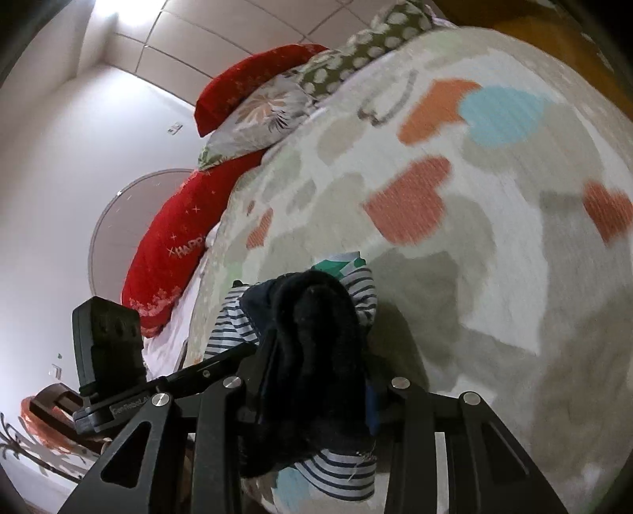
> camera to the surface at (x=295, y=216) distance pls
I'd estimate 0.34 metres.
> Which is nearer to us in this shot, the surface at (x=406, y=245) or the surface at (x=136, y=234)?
The surface at (x=406, y=245) is the nearer one.
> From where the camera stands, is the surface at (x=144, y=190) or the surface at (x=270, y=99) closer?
Looks like the surface at (x=270, y=99).
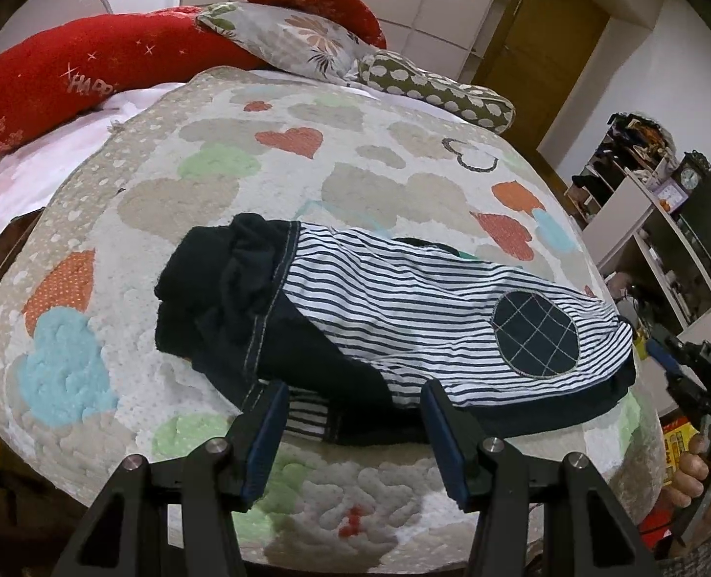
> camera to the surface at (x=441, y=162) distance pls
I'd estimate 0.43 metres.
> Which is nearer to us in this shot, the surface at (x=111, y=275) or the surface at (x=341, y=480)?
The surface at (x=341, y=480) is the nearer one.
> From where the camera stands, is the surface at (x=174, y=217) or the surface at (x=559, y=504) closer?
Looks like the surface at (x=559, y=504).
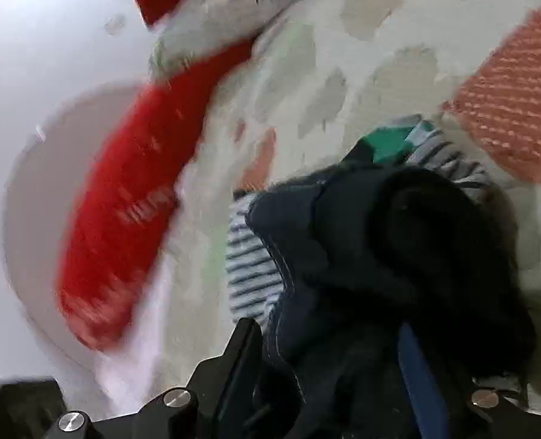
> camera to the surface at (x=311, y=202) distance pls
I'd estimate 0.12 metres.
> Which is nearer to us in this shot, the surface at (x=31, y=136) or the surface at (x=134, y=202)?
The surface at (x=134, y=202) is the nearer one.
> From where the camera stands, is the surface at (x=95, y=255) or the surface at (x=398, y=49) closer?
Looks like the surface at (x=398, y=49).
